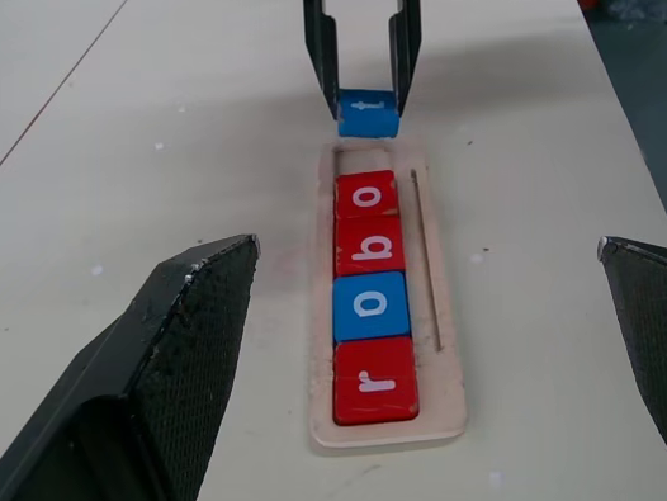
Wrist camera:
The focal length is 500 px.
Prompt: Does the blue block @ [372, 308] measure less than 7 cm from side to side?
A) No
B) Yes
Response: B

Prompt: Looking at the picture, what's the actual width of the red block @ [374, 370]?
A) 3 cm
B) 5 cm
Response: A

